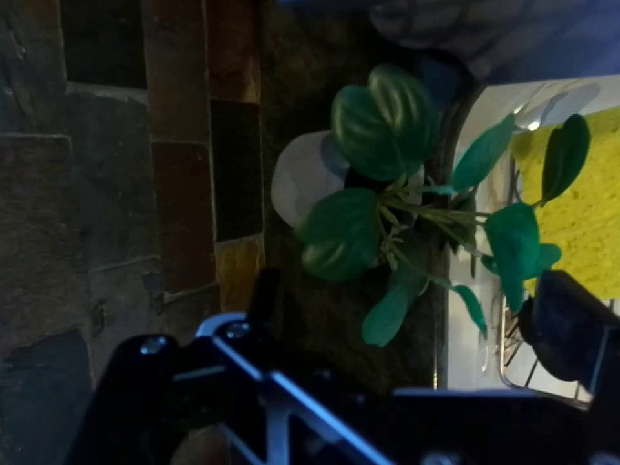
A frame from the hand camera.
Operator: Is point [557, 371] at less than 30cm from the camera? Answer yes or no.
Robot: No.
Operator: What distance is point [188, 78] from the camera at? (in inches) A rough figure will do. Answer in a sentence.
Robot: The camera sees point [188, 78] at a depth of 12in.
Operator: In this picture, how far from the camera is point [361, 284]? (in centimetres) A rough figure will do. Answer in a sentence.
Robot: Seen from the camera, point [361, 284] lies at a depth of 33cm.
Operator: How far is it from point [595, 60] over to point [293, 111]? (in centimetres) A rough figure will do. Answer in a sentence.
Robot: A string stretched from point [595, 60] to point [293, 111] would measure 19cm.
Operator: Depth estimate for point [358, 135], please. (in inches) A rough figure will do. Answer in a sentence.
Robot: The camera sees point [358, 135] at a depth of 8in.
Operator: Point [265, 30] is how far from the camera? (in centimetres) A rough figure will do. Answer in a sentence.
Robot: The depth of point [265, 30] is 35cm.
